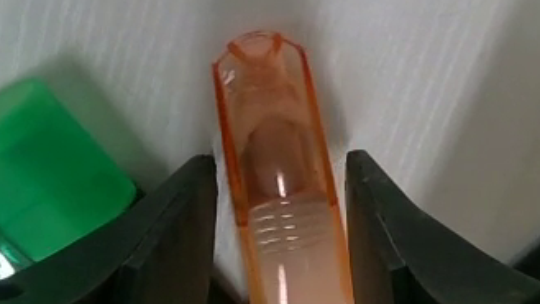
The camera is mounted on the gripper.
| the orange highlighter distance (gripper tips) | 0.014 metres |
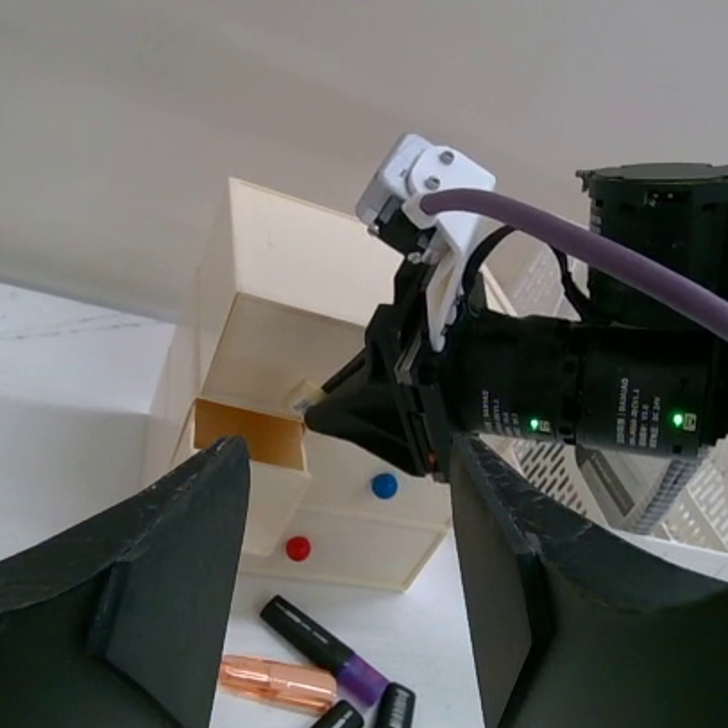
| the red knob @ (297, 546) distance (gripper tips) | 0.400 metres |
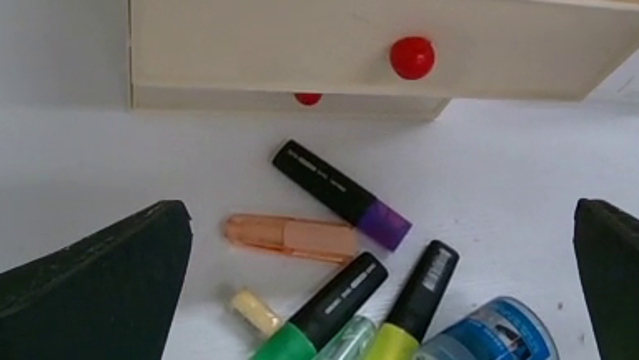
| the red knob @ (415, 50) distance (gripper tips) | 0.132 metres |
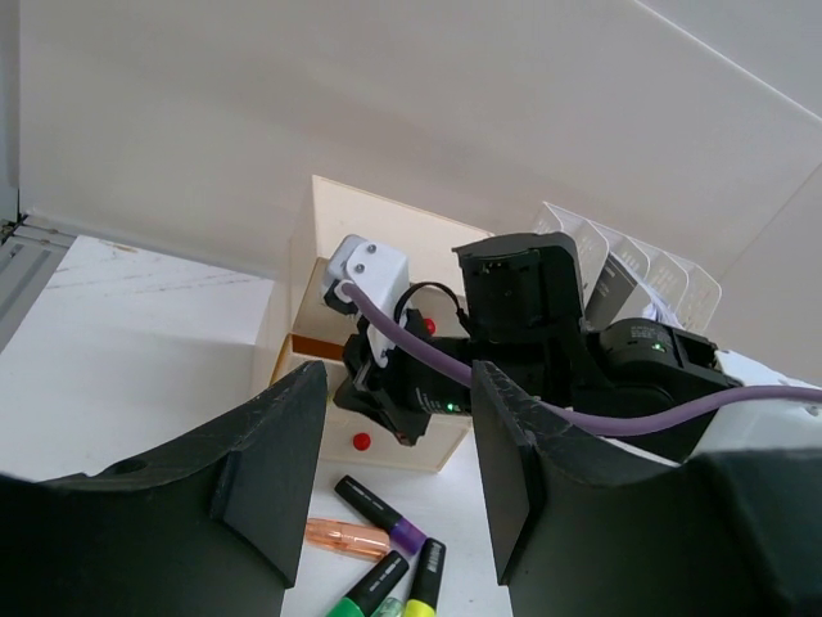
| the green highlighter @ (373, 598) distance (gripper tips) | 0.363 metres |
